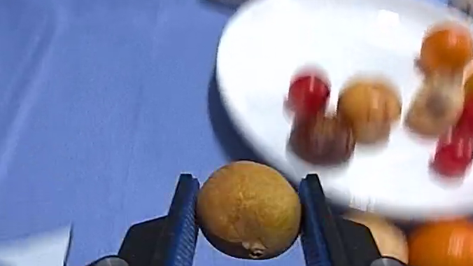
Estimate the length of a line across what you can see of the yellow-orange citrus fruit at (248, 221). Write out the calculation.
True span ≈ 2.6 cm
Opposite edges: (248, 161), (248, 259)
Span in pixels = 259 - 161 = 98 px
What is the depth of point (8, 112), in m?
0.298
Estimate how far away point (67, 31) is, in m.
0.381
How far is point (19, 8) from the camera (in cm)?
40.8
